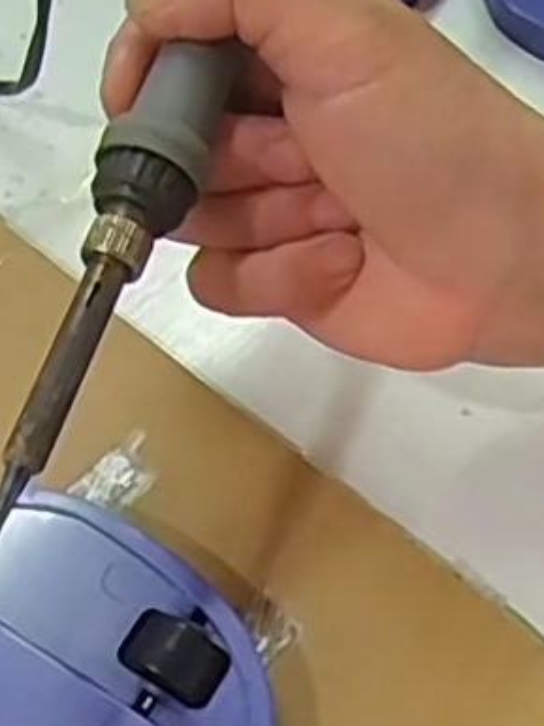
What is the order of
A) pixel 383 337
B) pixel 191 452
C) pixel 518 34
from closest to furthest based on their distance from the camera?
pixel 383 337 → pixel 191 452 → pixel 518 34

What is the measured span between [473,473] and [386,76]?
11.8cm

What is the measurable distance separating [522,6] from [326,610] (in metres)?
0.218

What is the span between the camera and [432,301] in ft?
0.752

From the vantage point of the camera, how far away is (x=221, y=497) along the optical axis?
0.891 feet

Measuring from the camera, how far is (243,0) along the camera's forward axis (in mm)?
206

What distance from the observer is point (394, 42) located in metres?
0.209

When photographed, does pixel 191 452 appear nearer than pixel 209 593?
No

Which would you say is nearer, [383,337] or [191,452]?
[383,337]

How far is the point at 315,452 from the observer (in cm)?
28.5

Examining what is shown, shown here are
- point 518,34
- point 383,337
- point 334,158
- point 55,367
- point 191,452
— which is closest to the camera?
point 55,367

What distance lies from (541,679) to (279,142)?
0.134 m

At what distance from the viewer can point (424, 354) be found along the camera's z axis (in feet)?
0.785

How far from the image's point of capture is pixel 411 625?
0.834 feet

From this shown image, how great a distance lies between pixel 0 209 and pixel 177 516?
0.396 ft

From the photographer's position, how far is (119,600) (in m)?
0.242

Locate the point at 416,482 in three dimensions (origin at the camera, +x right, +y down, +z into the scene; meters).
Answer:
(0.037, 0.031, 0.281)

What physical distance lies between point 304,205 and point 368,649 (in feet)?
0.338

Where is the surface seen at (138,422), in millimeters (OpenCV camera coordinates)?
(-35, 15, 283)

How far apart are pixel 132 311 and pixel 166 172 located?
114mm

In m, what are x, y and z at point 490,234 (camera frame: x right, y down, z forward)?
(0.045, -0.027, 0.218)

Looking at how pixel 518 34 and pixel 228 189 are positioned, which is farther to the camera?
pixel 518 34

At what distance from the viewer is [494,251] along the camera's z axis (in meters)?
0.220
